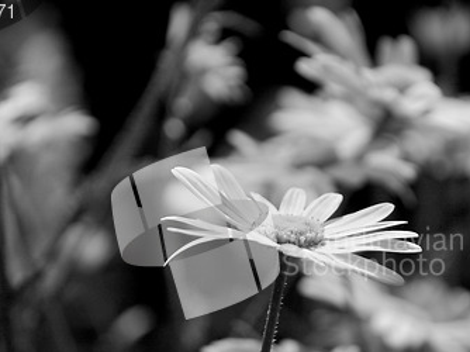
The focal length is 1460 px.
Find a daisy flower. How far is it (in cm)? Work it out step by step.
Location: (294, 224)
Endpoints: (165, 218), (421, 249)
Apparent size = √((421 - 165)² + (249 - 218)²) = 258 px
Actual size ≈ 4.7 cm
Distance = focal length · actual size / apparent size = 1460 · 4.7 / 258 = 26.6 cm
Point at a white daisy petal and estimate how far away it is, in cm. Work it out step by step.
Location: (375, 247)
Endpoints: (320, 248), (420, 247)
Apparent size = √((420 - 320)² + (248 - 247)²) = 100 px
Actual size ≈ 1.7 cm
Distance = focal length · actual size / apparent size = 1460 · 1.7 / 100 = 24.8 cm
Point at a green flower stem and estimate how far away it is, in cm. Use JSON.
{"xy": [266, 344], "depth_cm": 25.0}
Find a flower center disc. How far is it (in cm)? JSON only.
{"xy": [299, 231], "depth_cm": 26.3}
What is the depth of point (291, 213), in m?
0.271
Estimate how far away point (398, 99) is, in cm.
37.4
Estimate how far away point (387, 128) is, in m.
0.384
